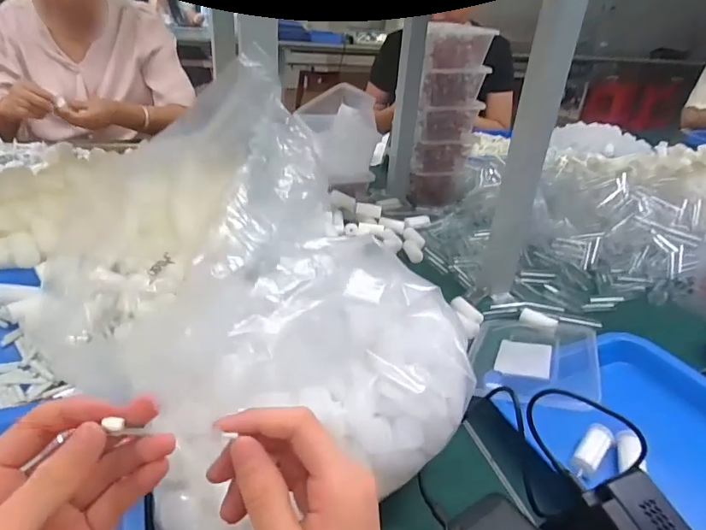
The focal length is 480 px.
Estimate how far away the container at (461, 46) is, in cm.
83.2
